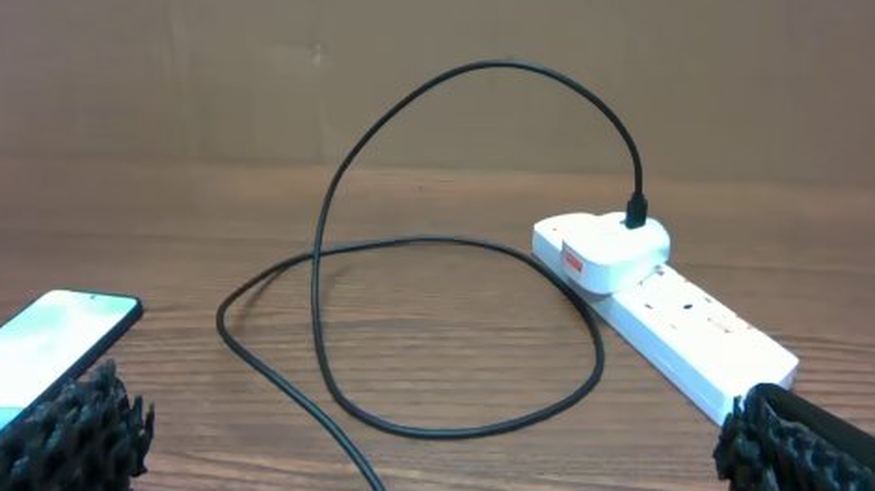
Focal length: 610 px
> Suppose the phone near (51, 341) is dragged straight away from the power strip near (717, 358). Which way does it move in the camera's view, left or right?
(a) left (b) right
a
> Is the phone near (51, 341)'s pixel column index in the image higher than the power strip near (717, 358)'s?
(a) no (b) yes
a
